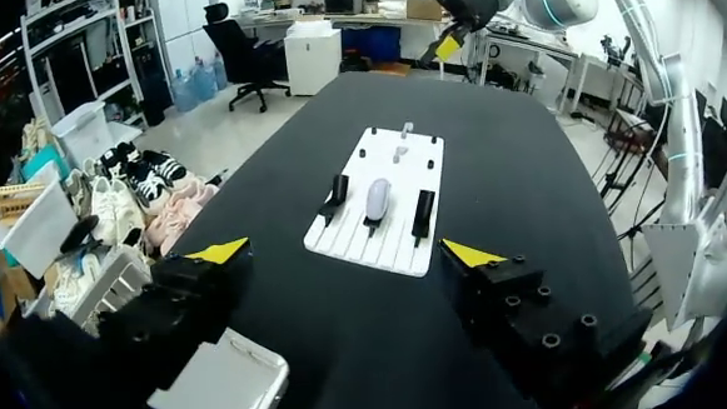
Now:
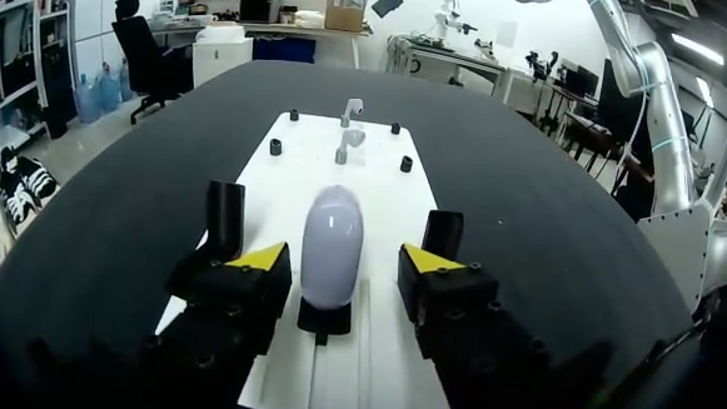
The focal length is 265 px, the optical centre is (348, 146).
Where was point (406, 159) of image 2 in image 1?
[430, 161]
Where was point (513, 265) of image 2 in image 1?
[473, 227]
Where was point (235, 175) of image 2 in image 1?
[340, 170]
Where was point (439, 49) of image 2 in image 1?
[515, 36]
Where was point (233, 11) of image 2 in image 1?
[318, 3]
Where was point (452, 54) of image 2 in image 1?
[527, 41]
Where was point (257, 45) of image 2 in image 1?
[345, 35]
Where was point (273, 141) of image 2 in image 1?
[361, 150]
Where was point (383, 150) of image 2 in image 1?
[422, 154]
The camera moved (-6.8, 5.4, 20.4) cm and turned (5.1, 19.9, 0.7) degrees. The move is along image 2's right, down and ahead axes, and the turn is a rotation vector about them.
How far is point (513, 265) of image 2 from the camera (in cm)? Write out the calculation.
Same point in image 1: (473, 227)
Lens distortion: too large to triangulate
Estimated depth ≈ 15.5 cm
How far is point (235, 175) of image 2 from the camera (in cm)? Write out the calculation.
Same point in image 1: (340, 170)
Lens distortion: too large to triangulate
Estimated depth ≈ 21.1 cm
